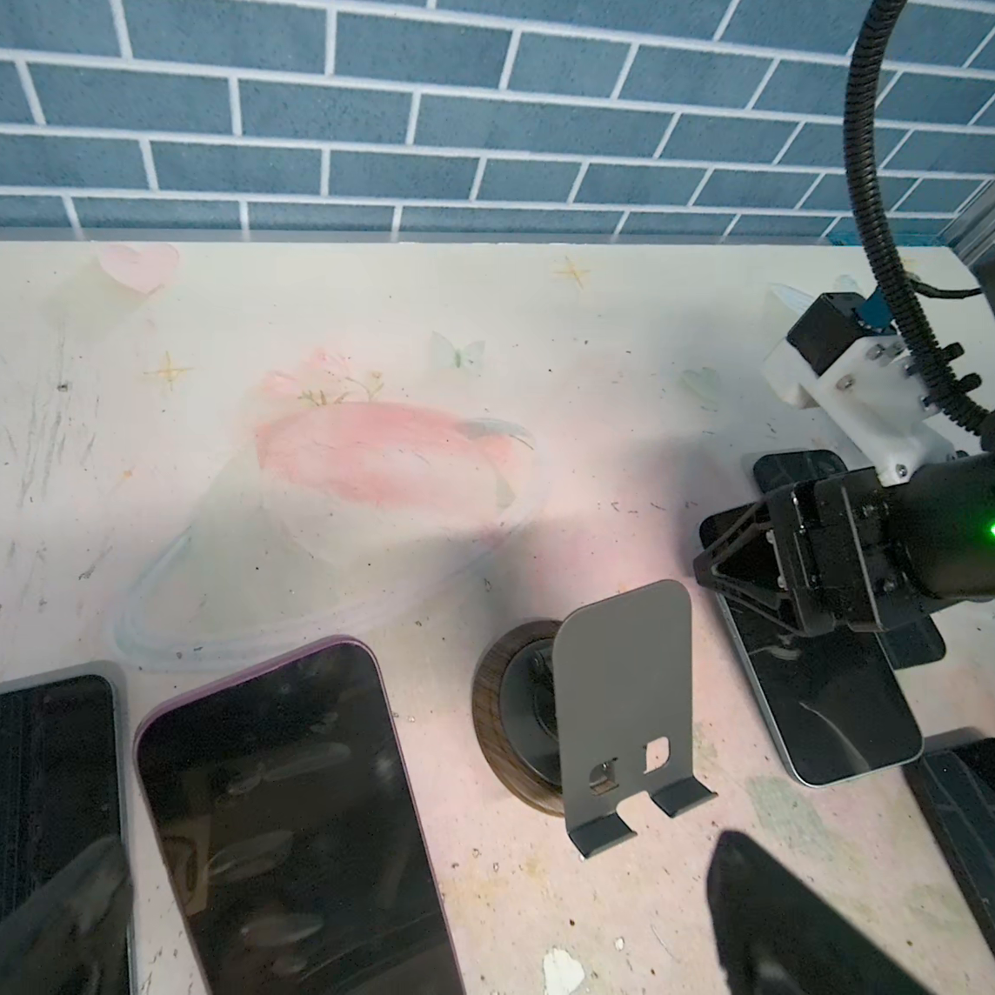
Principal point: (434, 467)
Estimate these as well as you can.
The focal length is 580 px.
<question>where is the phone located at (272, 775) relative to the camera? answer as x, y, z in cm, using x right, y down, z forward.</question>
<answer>(-4.1, 6.8, 16.9)</answer>
